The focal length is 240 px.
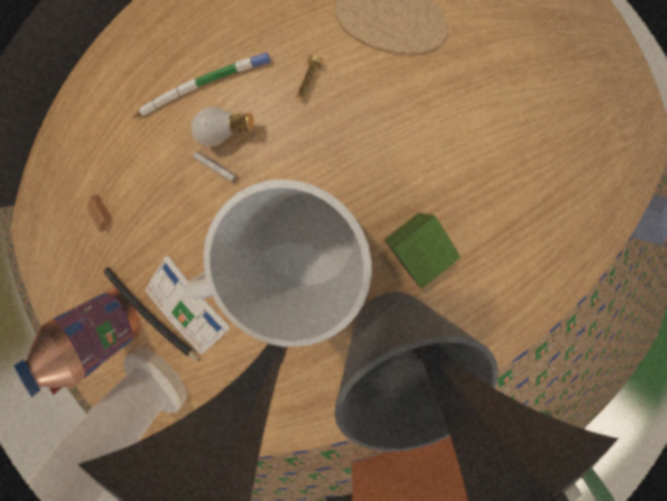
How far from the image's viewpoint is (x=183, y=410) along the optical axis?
0.220 meters

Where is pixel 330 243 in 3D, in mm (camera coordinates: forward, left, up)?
(166, 2, 5)

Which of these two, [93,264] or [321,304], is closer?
[321,304]

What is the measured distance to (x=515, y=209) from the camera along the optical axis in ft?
0.524

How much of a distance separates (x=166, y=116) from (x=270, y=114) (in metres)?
0.102

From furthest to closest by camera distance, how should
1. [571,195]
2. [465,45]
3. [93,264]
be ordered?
[93,264], [571,195], [465,45]

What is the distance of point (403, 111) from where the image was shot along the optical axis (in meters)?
0.149

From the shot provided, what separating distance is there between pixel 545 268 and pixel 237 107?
308 millimetres

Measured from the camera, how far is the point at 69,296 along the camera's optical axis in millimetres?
196

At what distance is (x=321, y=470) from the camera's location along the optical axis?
1.267 meters

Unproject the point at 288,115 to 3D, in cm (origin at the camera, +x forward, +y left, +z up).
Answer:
(15.2, 3.2, 9.7)

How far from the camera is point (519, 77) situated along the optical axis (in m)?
0.133

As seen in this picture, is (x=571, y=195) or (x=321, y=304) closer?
(x=321, y=304)

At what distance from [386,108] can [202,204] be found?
15.6 cm

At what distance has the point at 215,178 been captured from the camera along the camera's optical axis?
0.532 ft

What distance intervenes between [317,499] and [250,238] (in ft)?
9.024

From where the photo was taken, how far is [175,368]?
0.203 metres
